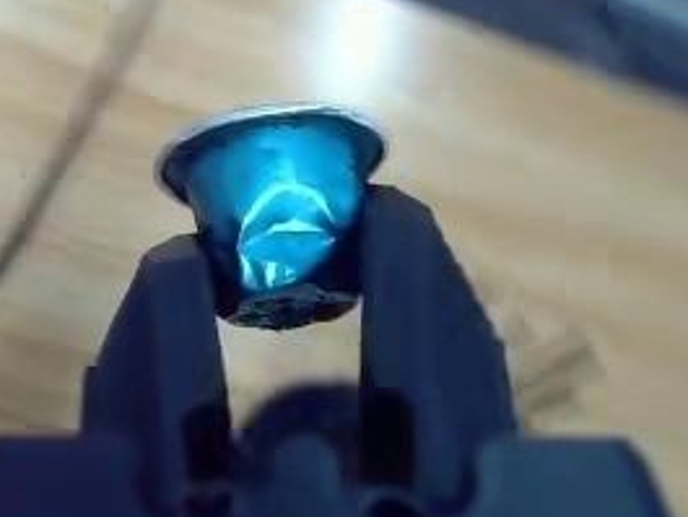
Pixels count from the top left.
What is the direct line distance between the point at (614,222) and the point at (494,193), in inches? Tell me briefly. Around 3.7 inches, point to point.
What is the direct line distance between the point at (645,328) and the point at (588,419), in inches? Tell me briefly. Around 3.3 inches, point to point.
What is the direct line distance between the point at (58,390) and the point at (536,141), in inches? Tell me briefly. Around 14.4 inches, point to point.
Which of these is closer to the viewer: the point at (645,328) or the point at (58,390)? Answer in a sentence. That would be the point at (58,390).
From the camera's point of view, is the point at (79,32) or the point at (614,222) farther away? Answer in a sentence. The more distant is the point at (614,222).
So how far away from us is the point at (494,193) in this picture, in inches? Answer in a sentence. I'd say 20.8 inches.
Which is the more distant of the point at (536,141) and the point at (588,419)? Tell me briefly. The point at (536,141).
